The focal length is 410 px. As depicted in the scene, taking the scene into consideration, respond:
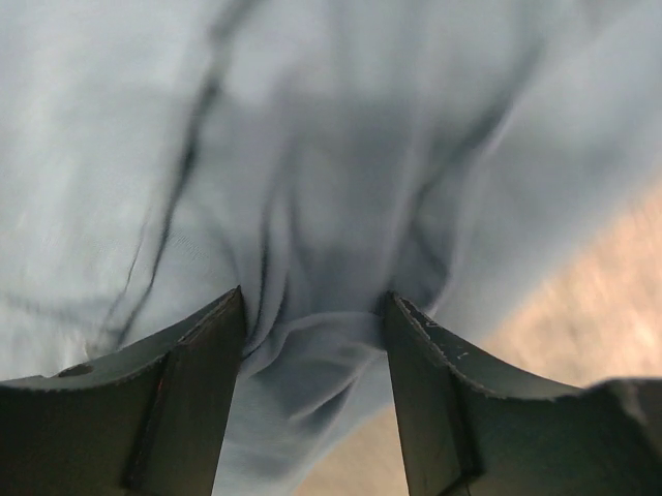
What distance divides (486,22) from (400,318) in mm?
102

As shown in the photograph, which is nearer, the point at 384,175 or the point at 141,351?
the point at 141,351

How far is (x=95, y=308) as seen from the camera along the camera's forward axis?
136 mm

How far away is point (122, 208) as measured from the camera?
5.20 inches

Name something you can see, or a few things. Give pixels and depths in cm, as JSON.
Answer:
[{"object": "shirt", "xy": [310, 155], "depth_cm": 13.9}]

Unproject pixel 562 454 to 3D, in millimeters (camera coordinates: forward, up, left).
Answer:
(42, -22, -25)

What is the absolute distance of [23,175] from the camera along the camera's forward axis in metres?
0.12

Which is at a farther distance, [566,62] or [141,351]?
[566,62]

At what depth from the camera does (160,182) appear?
132mm

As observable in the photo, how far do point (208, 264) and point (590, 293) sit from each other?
15.7 cm

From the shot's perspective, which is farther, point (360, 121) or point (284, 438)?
point (284, 438)

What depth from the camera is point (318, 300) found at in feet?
0.51

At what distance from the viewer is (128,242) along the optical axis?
134 mm

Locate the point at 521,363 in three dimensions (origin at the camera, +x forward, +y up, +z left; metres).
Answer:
(0.176, -0.049, -0.084)

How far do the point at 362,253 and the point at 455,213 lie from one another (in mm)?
37

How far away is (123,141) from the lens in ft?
0.42

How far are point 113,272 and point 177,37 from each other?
3.06 inches

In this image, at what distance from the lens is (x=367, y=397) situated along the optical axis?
0.553 ft
